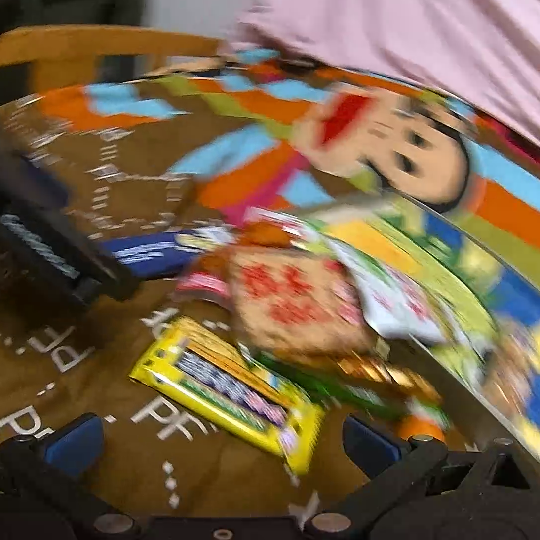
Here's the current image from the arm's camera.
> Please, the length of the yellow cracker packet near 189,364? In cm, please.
Best guess, 10.9cm.
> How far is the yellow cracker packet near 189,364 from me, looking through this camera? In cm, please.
I'd say 20.6cm.
